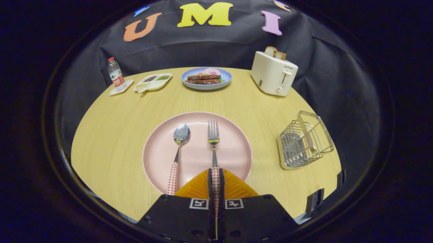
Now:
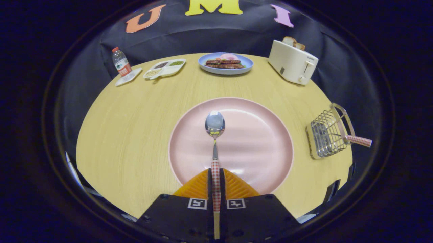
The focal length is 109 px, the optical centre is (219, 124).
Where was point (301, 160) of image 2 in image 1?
[269, 171]
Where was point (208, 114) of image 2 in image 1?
[177, 126]
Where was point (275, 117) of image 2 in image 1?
[238, 129]
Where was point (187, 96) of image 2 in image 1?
[166, 110]
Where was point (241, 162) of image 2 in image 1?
[201, 168]
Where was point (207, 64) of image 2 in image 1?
[188, 80]
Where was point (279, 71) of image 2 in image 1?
[258, 83]
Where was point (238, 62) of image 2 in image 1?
[218, 77]
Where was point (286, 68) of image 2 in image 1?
[264, 79]
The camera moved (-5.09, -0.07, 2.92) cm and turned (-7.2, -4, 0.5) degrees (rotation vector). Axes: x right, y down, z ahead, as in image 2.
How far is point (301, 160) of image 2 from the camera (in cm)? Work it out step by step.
In image 1: (269, 171)
Lens distortion: too large to triangulate
Depth by eye ≈ 15.0 cm
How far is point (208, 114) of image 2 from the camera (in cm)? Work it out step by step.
In image 1: (177, 126)
Lens distortion: small
With the camera's turn undone = (177, 126) rotated by (7.2, 4, -0.5) degrees = (185, 113)
Parallax in x = 185 − 208 = -23 px
Pixels from centre = 185 − 219 = -34 px
Depth = (focal length × move right − pixels from centre × move ahead) ÷ parallax = (109 × (-5.09) − (-34) × 2.92) ÷ (-23) = (-554.81 − (-99.28)) ÷ (-23) = -455.53 ÷ (-23) = 19.8 cm
